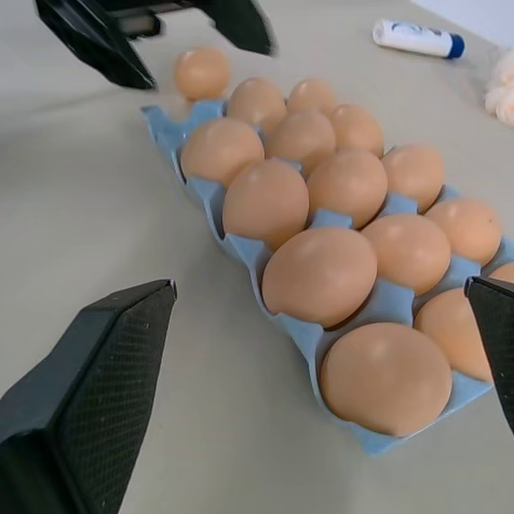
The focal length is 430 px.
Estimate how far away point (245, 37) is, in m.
0.250
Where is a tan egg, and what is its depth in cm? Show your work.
Pixel: (386, 375)
Endpoints: (328, 355), (447, 400)
Size in pixels = √((447 - 328)² + (400 - 355)²) = 127 px
Physical size ≈ 4.7 cm
Distance from the camera = focal length · physical size / size in pixels = 430 · 4.7 / 127 = 15.9 cm
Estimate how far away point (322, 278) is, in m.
0.172
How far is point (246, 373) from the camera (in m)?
0.182
